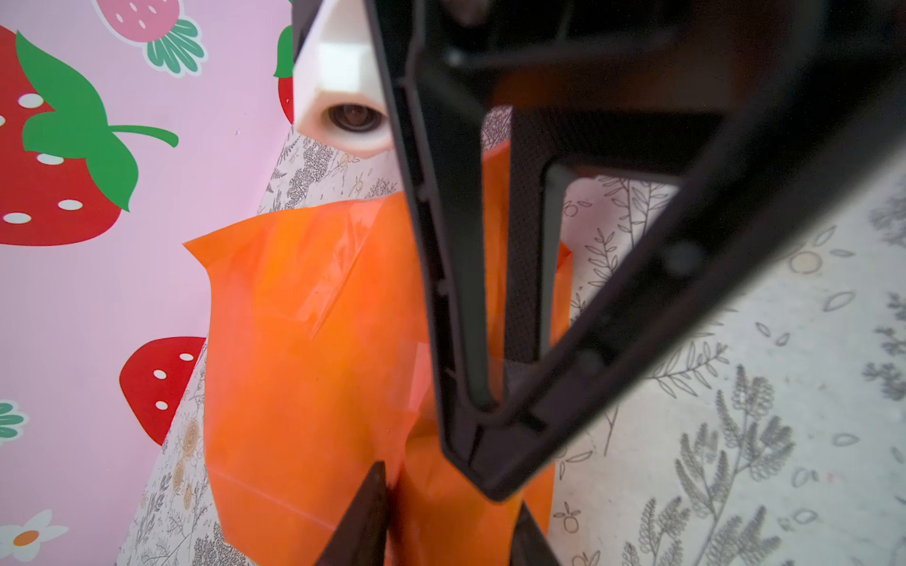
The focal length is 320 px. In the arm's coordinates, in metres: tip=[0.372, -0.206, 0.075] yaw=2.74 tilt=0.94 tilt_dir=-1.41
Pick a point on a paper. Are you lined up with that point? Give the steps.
Paper: pixel (304, 343)
Going straight down, the gripper lands at: (442, 473)
Gap right in the picture ≈ -0.053 m
Gap up in the picture ≈ 0.040 m
Picture right, in the arm's axes = (cos(yaw), sin(yaw)) = (cos(2.74), sin(2.74)) = (-0.920, 0.391)
Picture up, in the arm's axes = (-sin(yaw), cos(yaw)) = (-0.391, -0.920)
Move = gap right × picture right + gap up × picture up = -0.053 × (-0.920, 0.391) + 0.040 × (-0.391, -0.920) = (0.033, -0.058) m
New position = tip + move = (0.372, -0.206) + (0.033, -0.058) = (0.405, -0.264) m
Distance to move = √(0.033² + (-0.058)²) = 0.067 m
Lined up (within 0.02 m)? 0.067 ≥ 0.02, so no
